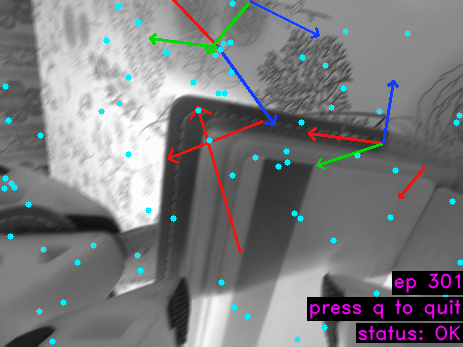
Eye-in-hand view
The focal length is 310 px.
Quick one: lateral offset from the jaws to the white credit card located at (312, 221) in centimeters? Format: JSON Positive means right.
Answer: {"right_cm": 1.6}
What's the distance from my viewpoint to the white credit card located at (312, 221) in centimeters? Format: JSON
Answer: {"value_cm": 8.6}
